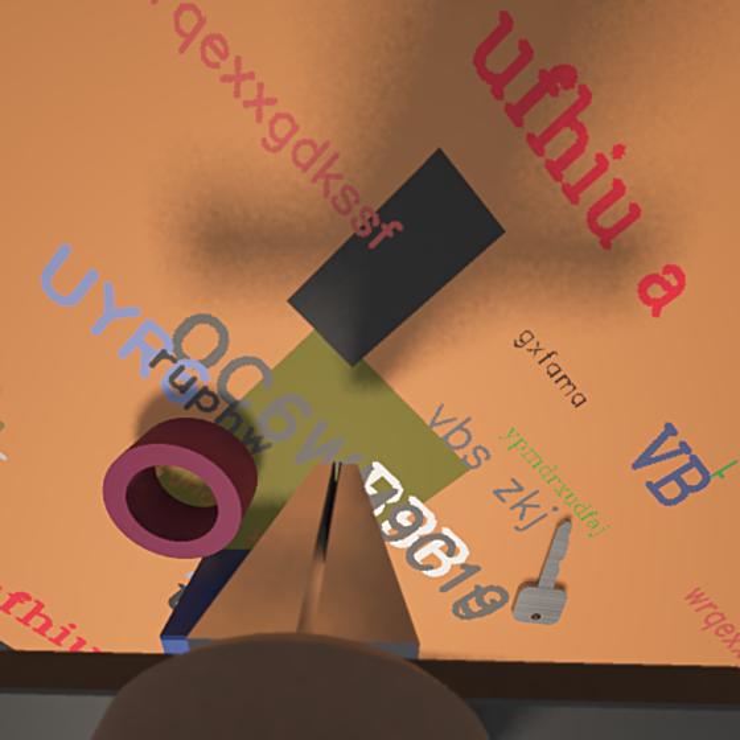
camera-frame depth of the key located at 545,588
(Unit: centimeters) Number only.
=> 16.5
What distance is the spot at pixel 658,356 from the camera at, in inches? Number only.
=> 5.2
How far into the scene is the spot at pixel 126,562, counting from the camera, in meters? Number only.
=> 0.172
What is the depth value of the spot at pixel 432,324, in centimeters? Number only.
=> 13.2
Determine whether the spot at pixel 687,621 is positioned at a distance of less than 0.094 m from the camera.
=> No
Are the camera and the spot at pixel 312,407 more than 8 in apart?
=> No
